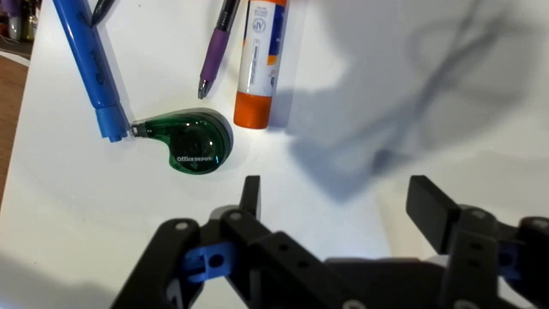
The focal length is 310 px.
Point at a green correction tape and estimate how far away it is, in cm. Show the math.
Location: (194, 141)
Opposite edges: (177, 110), (191, 174)
Size in the image = sqrt((191 - 177)^2 + (174 - 110)^2) = 66 px
Actual size: about 5.4 cm
Distance from the camera = focal length * actual size / size in the image = 310 * 5.4 / 66 = 25.4 cm
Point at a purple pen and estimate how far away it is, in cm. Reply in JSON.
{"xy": [216, 53], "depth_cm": 24.7}
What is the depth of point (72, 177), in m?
0.293
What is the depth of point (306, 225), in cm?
29.2
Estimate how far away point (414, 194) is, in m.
0.156
